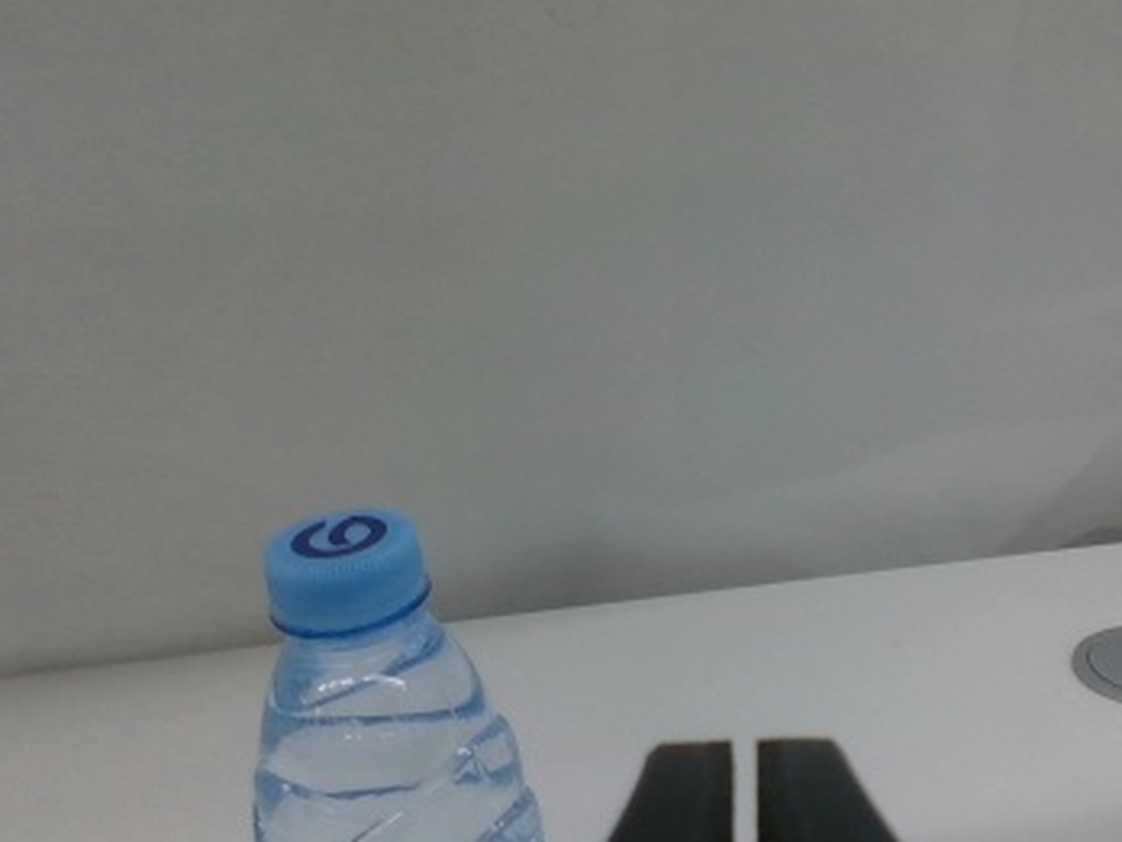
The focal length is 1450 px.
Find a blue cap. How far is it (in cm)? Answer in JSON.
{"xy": [346, 569], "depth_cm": 27.5}
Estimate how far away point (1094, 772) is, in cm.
47.2
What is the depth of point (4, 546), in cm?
58.4
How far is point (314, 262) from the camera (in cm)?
56.0
